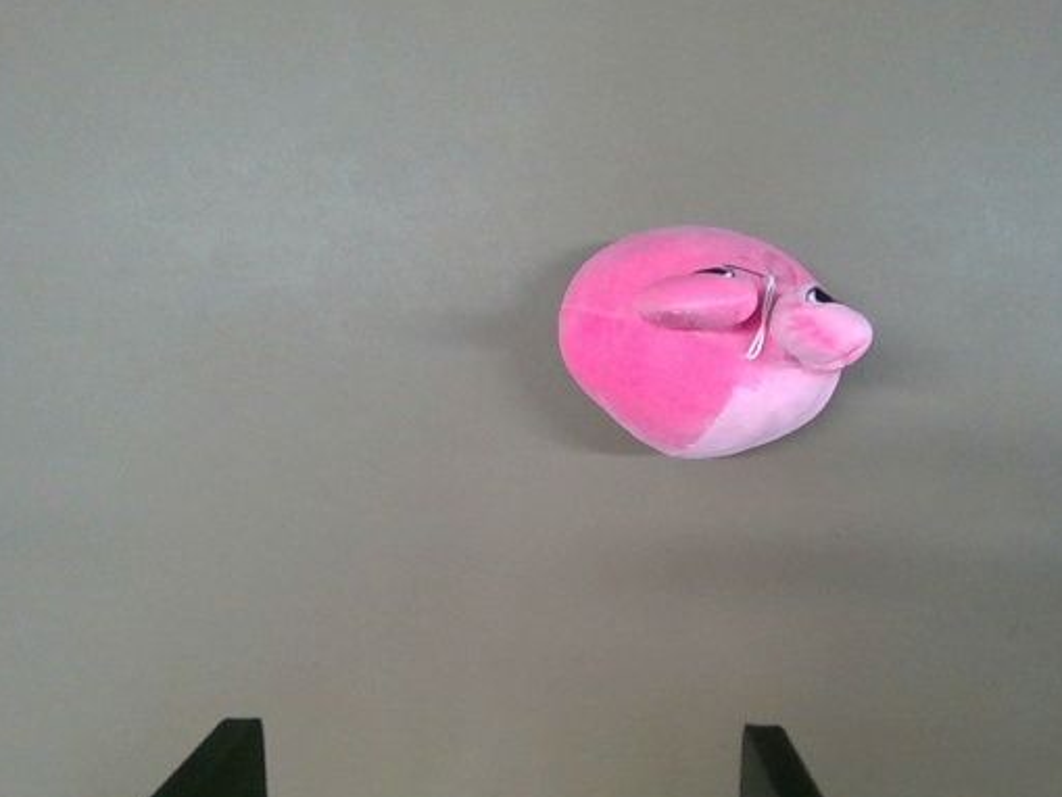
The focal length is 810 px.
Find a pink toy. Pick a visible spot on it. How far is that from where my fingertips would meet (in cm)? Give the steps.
Where the fingertips would meet: at (504, 775), depth ~ 16.4 cm
Pink toy: at (700, 334), depth ~ 45.6 cm
Ahead = object depth - fingertip depth = 45.6 - 16.4 = 29.2 cm
Right of the fingertips ~ 9.2 cm
Down from the fingertips ~ -13.8 cm
Distance = sqrt(ahead**2 + right**2 + down**2) = sqrt(29.2**2 + 9.2**2 + (-13.8)**2) = 33.6 cm
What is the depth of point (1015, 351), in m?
0.591
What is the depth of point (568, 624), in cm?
65.0
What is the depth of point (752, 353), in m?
0.458
